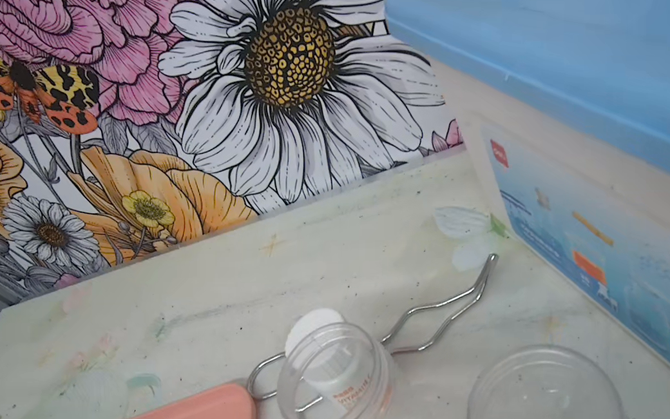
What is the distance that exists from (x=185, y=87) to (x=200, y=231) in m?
0.199

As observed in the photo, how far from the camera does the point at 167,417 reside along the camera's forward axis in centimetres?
38.4

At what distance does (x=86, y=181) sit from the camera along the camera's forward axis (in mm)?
618

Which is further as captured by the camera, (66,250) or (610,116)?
(66,250)

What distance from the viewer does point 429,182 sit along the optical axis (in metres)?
0.453

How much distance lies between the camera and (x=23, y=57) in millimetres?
527

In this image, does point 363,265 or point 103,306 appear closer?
point 363,265

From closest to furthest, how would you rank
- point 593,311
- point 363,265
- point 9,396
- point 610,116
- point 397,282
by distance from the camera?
1. point 610,116
2. point 593,311
3. point 397,282
4. point 363,265
5. point 9,396

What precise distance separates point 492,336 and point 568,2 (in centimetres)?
19.6

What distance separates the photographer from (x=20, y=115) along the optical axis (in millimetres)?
571

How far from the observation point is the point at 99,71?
523 millimetres

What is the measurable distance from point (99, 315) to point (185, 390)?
0.238 m

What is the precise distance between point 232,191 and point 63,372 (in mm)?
281

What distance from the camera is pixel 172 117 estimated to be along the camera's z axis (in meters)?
0.544

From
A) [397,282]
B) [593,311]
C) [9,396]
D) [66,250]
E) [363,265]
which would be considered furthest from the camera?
[66,250]

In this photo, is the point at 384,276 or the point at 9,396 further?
the point at 9,396

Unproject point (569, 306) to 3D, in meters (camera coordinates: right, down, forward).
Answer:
(0.163, 0.062, 0.277)

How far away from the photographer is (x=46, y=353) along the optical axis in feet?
1.903

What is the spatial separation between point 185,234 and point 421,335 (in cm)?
43.9

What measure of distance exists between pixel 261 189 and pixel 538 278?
14.95 inches

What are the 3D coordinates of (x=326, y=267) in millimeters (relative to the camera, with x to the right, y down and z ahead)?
(-7, 57, 436)

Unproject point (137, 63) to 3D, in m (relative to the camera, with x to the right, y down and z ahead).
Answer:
(-0.201, -0.135, 0.512)

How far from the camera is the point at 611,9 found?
0.160 meters
